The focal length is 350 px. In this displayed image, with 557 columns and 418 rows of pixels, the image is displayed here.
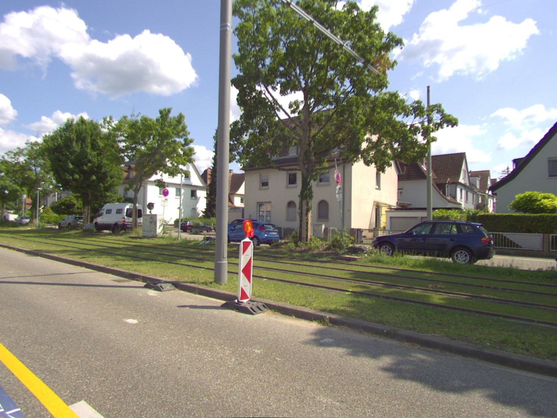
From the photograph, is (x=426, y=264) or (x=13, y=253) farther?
(x=13, y=253)

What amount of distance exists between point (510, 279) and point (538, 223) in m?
11.1

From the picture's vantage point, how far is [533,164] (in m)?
23.2

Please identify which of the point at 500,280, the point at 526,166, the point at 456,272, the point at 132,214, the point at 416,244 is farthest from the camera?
the point at 132,214

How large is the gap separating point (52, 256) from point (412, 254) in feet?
43.4

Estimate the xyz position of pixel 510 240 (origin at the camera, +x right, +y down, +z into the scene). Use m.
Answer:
(12.24, 1.62, 19.06)

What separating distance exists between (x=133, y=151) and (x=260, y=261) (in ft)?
56.6

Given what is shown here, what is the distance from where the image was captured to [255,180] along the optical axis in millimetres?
34907

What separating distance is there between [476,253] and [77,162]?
31.9m

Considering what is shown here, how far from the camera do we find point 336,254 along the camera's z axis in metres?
14.9

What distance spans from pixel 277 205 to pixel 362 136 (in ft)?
59.2

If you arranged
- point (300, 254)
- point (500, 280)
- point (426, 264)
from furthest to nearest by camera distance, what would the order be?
point (300, 254) → point (426, 264) → point (500, 280)

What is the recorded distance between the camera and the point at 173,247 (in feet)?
61.8

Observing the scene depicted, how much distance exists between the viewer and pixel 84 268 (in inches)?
409

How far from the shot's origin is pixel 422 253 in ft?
41.5

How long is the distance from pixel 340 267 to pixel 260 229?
26.6 ft

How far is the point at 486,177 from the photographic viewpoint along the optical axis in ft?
199

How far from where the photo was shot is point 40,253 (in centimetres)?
1342

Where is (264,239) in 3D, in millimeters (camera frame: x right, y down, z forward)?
(-777, 1620, 19233)

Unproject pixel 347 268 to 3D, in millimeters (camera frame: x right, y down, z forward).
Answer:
(2258, 1882, 11557)

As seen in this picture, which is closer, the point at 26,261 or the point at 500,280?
the point at 500,280

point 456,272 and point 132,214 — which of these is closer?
point 456,272

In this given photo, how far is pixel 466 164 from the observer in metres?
47.2
